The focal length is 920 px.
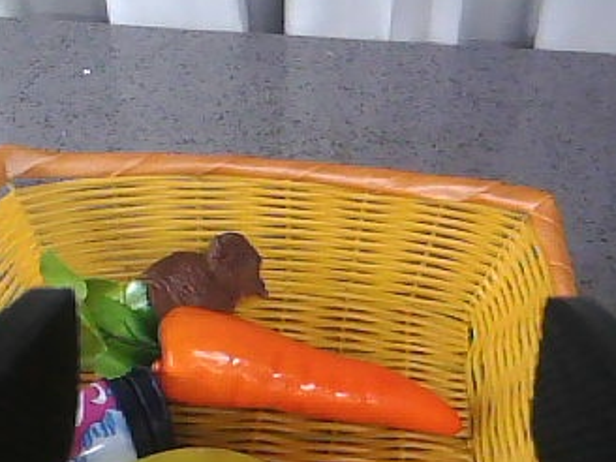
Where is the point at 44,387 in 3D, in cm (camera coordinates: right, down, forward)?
(-2.7, 1.6, 9.9)

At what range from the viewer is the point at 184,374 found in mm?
397

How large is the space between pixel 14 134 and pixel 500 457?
1.150 ft

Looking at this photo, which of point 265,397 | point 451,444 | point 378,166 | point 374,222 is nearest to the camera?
point 265,397

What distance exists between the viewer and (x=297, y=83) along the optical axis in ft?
2.04

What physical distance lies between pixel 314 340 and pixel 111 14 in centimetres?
33.0

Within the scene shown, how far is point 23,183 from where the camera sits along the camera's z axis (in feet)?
1.53

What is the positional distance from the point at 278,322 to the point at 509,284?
0.378 ft

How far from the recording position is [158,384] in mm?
394

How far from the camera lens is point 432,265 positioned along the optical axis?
18.71 inches

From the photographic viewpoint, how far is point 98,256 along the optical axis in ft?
1.55

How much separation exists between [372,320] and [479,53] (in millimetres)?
262

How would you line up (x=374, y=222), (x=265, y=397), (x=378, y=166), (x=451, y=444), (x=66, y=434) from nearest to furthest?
1. (x=66, y=434)
2. (x=265, y=397)
3. (x=451, y=444)
4. (x=374, y=222)
5. (x=378, y=166)

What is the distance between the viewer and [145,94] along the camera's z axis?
609 mm

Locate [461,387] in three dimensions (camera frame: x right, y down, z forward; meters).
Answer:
(0.073, 0.074, 0.451)

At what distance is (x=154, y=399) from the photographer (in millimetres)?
387

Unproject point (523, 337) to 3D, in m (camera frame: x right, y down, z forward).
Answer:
(0.098, 0.048, 0.432)

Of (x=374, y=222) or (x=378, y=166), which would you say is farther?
(x=378, y=166)

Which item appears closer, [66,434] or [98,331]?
[66,434]

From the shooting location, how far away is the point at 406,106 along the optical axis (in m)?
0.61

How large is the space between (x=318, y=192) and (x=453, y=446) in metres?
0.14

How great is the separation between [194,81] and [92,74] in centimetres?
6.9

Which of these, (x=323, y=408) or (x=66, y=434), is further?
(x=323, y=408)
